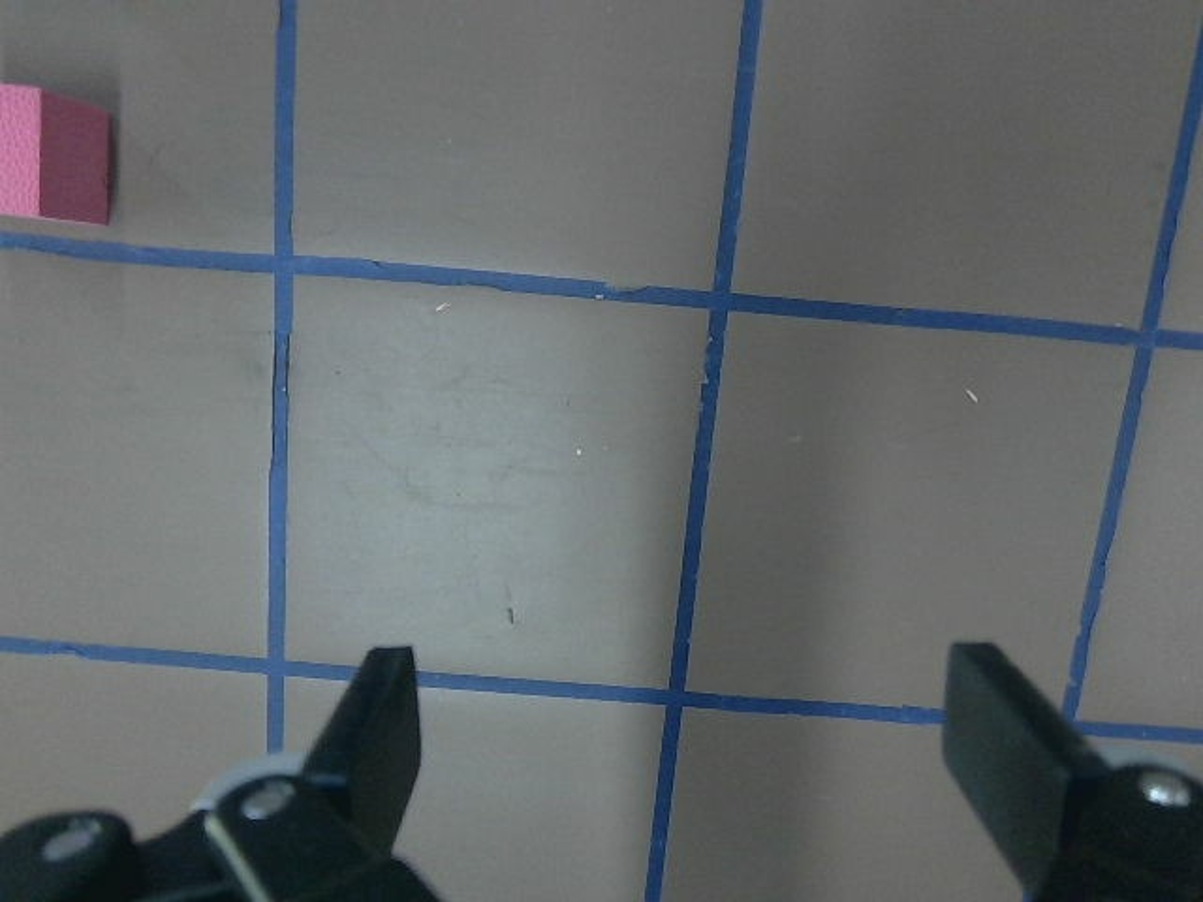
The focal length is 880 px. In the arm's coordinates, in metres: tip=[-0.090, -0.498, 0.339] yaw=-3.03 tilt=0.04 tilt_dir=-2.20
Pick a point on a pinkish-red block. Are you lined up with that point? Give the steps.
Pinkish-red block: pixel (51, 136)
Spot straight below the gripper: (634, 410)
Error right in the picture ~ -0.281 m
Error up in the picture ~ 0.144 m
Picture right, in the arm's axes = (cos(yaw), sin(yaw)) = (cos(-3.03), sin(-3.03)) = (-0.994, -0.111)
Picture up, in the arm's axes = (-sin(yaw), cos(yaw)) = (0.111, -0.994)
Move = error right * picture right + error up * picture up = -0.281 * (-0.994, -0.111) + 0.144 * (0.111, -0.994) = (0.295, -0.112) m
Goal = tip + move = (-0.090, -0.498) + (0.295, -0.112) = (0.205, -0.610) m
Distance to move = sqrt(0.295**2 + (-0.112)**2) = 0.316 m
Lined up (within 0.02 m)? 0.316 >= 0.02, so no
